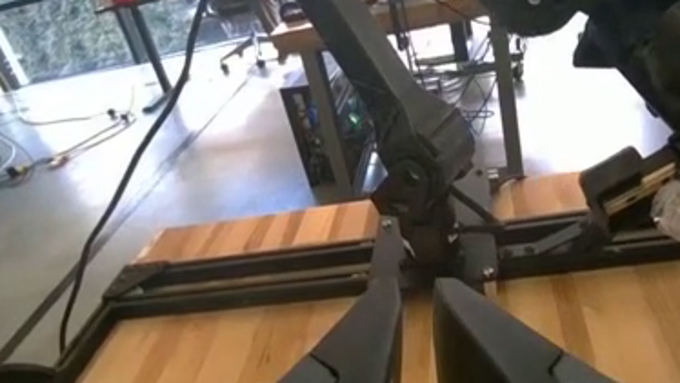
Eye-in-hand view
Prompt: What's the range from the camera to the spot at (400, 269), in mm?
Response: 576 mm

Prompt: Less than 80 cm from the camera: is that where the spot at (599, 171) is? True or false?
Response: true

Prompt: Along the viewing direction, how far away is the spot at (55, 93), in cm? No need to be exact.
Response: 505 cm

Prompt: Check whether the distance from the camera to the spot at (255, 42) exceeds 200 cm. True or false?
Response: true

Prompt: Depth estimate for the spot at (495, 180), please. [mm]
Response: 691 mm

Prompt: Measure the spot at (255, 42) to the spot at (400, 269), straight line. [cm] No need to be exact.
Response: 431 cm

